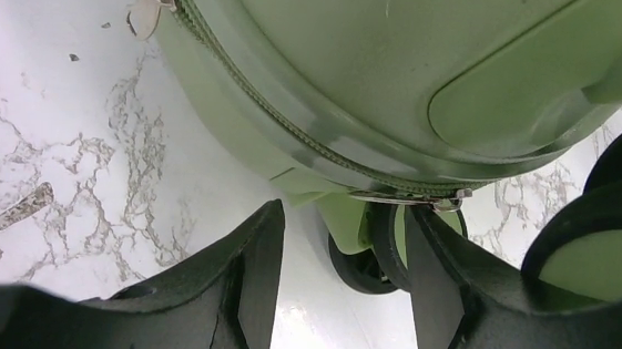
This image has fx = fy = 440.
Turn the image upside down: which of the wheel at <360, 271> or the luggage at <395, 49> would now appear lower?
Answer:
The luggage.
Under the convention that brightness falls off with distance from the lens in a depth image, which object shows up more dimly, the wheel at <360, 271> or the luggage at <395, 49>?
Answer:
The wheel.
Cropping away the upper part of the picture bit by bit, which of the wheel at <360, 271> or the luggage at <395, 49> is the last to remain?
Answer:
The wheel.
